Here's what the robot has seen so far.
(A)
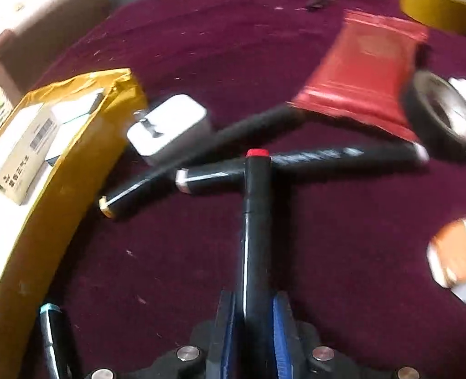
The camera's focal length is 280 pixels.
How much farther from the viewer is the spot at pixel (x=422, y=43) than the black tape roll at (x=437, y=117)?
Roughly 90 mm
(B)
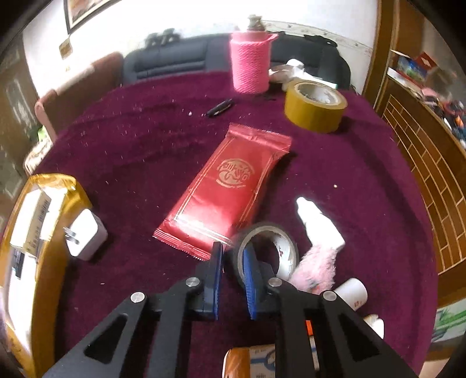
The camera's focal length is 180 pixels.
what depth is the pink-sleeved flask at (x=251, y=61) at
Roughly 268 mm
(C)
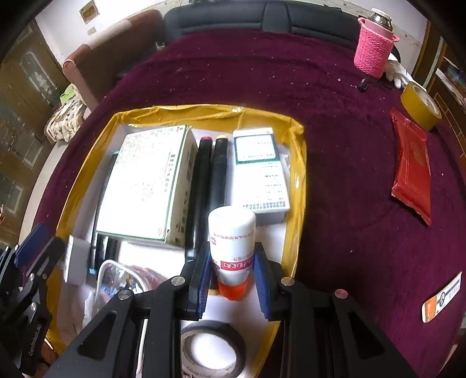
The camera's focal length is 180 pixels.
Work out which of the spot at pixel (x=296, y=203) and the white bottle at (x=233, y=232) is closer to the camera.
The white bottle at (x=233, y=232)
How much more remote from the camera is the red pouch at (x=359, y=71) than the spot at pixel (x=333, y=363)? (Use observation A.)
Roughly 107 mm
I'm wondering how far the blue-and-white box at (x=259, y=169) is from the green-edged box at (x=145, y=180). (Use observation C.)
Roughly 88 mm
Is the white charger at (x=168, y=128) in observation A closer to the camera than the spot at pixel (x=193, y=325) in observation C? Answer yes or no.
No
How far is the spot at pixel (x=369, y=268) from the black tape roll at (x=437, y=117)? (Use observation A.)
Roughly 97 mm
